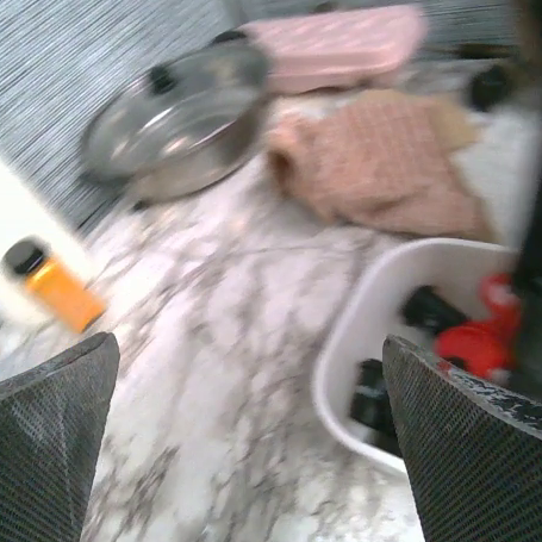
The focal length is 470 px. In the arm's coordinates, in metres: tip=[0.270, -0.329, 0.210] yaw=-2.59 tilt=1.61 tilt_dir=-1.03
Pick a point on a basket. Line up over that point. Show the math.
Basket: at (349, 346)
Going straight down, the gripper lands at: (353, 520)
Offset right in the picture ≈ 0.021 m
Offset up in the picture ≈ 0.097 m
Picture right, in the arm's axes = (cos(yaw), sin(yaw)) = (cos(-2.59), sin(-2.59)) = (-0.852, -0.524)
Picture up, in the arm's axes = (-sin(yaw), cos(yaw)) = (0.524, -0.852)
Move = offset right × picture right + offset up × picture up = 0.021 × (-0.852, -0.524) + 0.097 × (0.524, -0.852) = (0.033, -0.094) m
New position = tip + move = (0.270, -0.329) + (0.033, -0.094) = (0.303, -0.423) m
Distance to move = √(0.033² + (-0.094)²) = 0.100 m
Lined up before the move (within 0.02 m)? 0.100 ≥ 0.02, so no
